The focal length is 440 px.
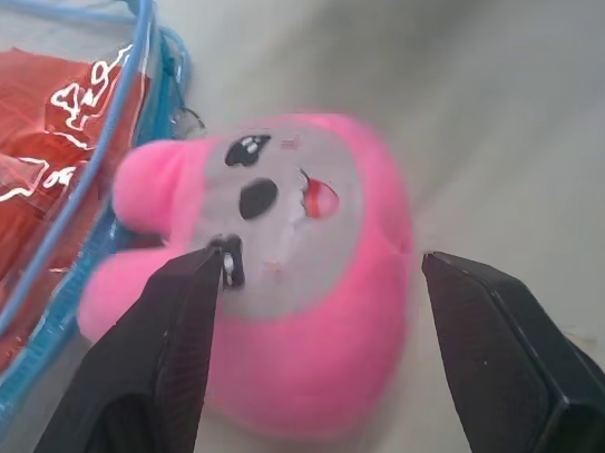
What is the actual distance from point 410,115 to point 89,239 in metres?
0.13

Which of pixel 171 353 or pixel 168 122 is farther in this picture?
pixel 168 122

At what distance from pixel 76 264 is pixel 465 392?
4.96 inches

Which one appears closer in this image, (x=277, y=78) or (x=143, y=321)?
(x=143, y=321)

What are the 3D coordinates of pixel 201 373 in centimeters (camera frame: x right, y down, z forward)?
(-1.9, 2.7, 7.9)

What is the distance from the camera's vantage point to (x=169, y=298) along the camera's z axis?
0.235 ft

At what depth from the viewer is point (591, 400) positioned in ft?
0.19

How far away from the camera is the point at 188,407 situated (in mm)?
70

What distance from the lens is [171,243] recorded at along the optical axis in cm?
13.7

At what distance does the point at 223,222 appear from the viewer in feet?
0.42

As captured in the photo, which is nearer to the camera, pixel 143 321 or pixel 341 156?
pixel 143 321

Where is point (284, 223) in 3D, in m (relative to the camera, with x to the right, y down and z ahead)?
(-0.005, -0.001, 0.119)

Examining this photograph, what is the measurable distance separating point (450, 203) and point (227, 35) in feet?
0.47

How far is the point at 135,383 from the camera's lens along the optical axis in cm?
5.7

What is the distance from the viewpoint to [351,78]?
0.637ft

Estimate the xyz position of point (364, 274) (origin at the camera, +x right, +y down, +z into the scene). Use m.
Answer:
(0.015, 0.012, 0.109)

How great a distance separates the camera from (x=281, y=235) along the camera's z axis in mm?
118

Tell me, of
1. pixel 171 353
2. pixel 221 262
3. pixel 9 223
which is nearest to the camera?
pixel 171 353

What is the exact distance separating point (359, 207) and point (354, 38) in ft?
0.40

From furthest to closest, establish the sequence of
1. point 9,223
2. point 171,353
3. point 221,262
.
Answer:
point 9,223, point 221,262, point 171,353

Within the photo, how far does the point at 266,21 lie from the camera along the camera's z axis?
0.22 metres

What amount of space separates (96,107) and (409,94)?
0.410ft

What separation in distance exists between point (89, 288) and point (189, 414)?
3.21 inches
